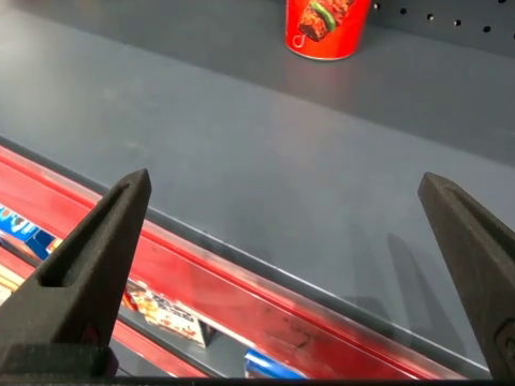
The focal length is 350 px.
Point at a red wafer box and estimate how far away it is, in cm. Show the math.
Pixel: (324, 25)
Edges: (287, 30), (362, 30)
Apparent span = 362 - 287 = 75 px
Real span ~ 6.0 cm
Distance from the camera = focal length * real span / apparent span = 350 * 6.0 / 75 = 28.0 cm
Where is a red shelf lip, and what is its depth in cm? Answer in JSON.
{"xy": [296, 330], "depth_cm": 16.4}
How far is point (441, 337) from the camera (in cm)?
15.0
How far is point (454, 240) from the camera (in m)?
0.10
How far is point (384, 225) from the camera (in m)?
0.18
